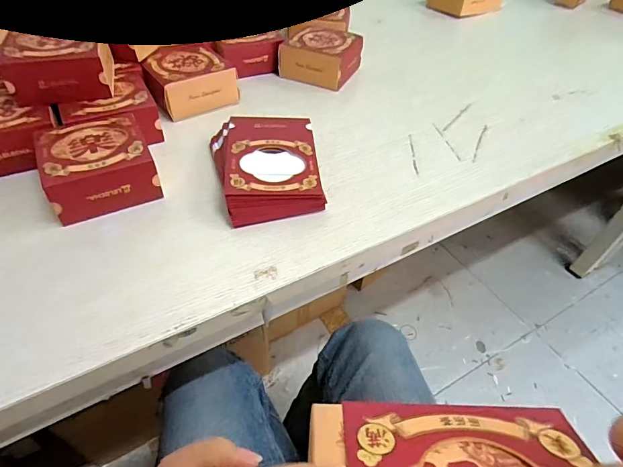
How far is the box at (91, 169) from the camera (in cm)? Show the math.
Edges: (40, 183), (149, 151)
Actual span: about 12.2 cm
Apparent span = sqrt((149 - 40)^2 + (183 - 151)^2) = 114 px
Focal length: about 400 px
Distance from the camera = focal length * actual span / apparent span = 400 * 12.2 / 114 = 42.8 cm
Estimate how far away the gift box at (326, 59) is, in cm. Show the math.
Edges: (278, 59), (361, 59)
Actual span: about 13.6 cm
Apparent span = 361 - 278 = 83 px
Distance from the camera = focal length * actual span / apparent span = 400 * 13.6 / 83 = 65.5 cm
